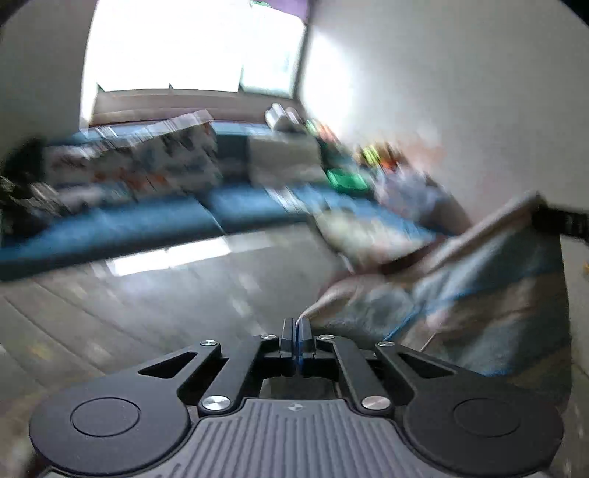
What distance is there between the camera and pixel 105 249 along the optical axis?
0.93 meters

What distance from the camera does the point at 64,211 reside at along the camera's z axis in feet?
3.28

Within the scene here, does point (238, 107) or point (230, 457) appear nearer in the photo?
point (230, 457)

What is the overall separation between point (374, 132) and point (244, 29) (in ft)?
5.43

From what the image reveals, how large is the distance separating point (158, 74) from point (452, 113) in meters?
2.37

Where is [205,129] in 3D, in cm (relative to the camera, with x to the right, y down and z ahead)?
(-57.2, -80.2, 150.5)

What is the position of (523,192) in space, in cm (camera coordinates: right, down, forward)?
(128.4, -37.3, 112.9)

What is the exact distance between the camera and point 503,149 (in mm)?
1168

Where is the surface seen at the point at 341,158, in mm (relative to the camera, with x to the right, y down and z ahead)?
(352, -801, 2085)

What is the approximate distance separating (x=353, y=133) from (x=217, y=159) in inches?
45.55

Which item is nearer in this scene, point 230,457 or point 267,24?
point 230,457

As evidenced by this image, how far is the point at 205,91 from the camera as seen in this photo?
6.569 feet

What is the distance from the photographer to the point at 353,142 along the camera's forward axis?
2134mm

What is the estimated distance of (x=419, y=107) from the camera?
5.118 ft

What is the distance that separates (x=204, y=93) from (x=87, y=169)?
1.34 m

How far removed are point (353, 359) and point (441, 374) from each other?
0.104ft

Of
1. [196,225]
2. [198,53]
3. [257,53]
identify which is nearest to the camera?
[196,225]

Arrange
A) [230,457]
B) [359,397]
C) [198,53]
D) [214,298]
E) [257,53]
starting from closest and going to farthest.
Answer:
[230,457] < [359,397] < [214,298] < [198,53] < [257,53]

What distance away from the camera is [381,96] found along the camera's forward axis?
5.847 ft

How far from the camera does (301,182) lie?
5.996ft

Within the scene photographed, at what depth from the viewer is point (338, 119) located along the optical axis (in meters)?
2.20

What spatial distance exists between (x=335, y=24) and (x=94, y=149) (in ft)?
7.64

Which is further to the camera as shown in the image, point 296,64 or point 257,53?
point 296,64
